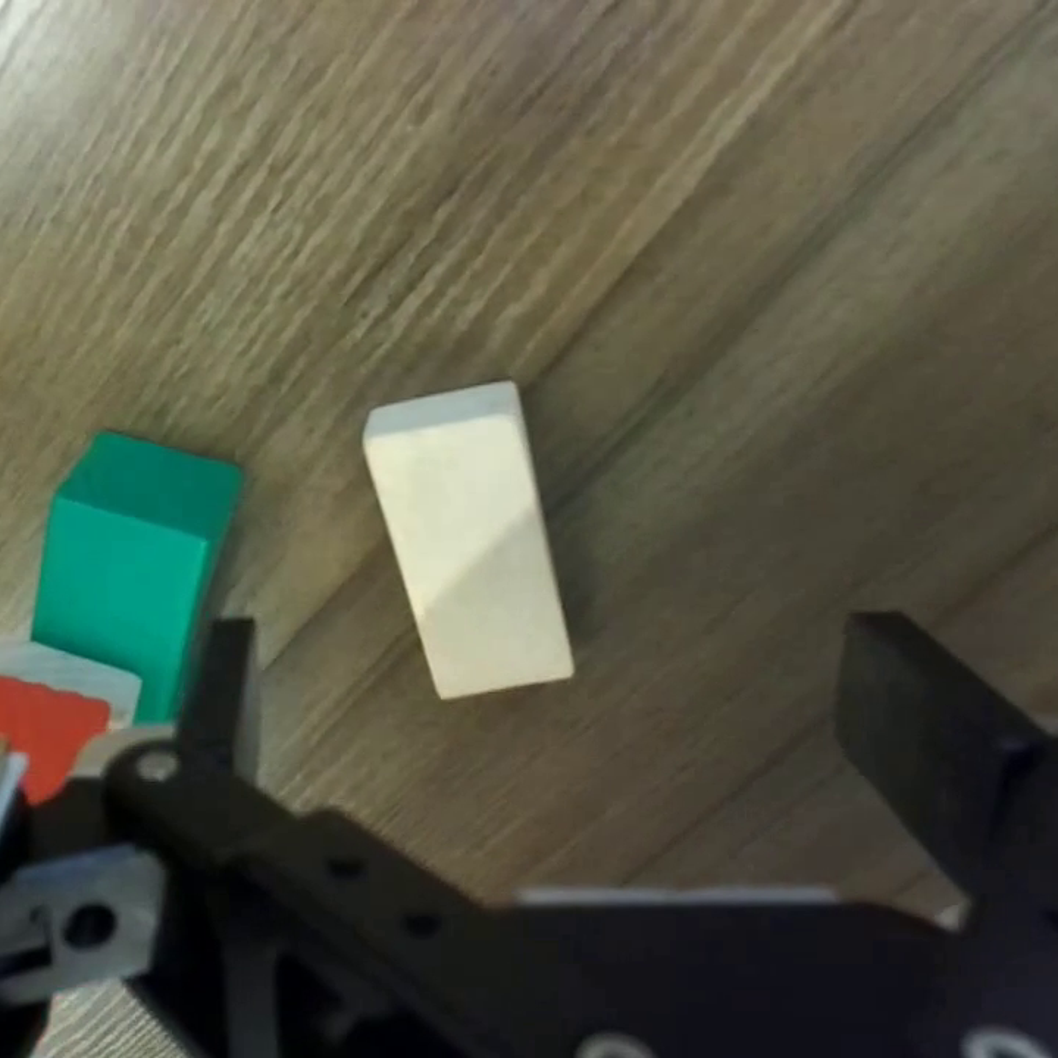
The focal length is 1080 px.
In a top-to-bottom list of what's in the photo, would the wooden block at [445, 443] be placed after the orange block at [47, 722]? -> no
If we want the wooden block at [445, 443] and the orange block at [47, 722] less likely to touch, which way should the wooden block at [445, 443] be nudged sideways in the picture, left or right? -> right
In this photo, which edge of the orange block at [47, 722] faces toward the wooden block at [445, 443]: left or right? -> right
